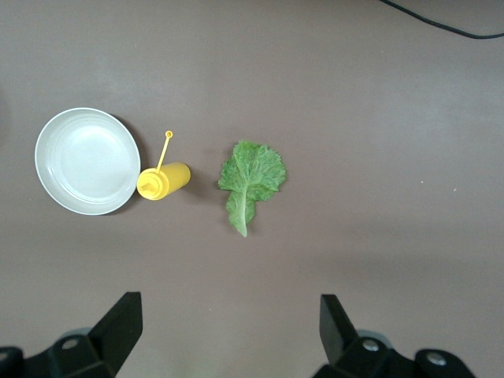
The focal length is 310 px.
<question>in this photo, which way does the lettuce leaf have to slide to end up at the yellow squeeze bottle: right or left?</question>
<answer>left</answer>
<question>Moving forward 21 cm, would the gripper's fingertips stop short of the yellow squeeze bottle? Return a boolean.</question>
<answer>true</answer>
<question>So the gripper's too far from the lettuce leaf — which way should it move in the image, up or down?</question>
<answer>up</answer>
